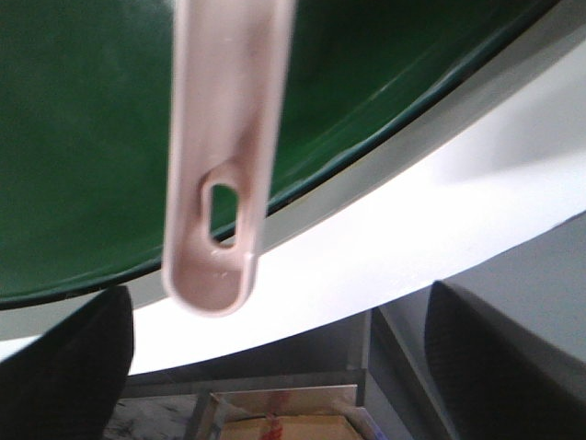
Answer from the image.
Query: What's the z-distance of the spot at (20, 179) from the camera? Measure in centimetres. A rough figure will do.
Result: Around 28 cm
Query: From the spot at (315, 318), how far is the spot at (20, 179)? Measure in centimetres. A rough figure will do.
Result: Around 20 cm
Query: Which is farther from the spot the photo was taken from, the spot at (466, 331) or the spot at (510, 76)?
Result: The spot at (510, 76)
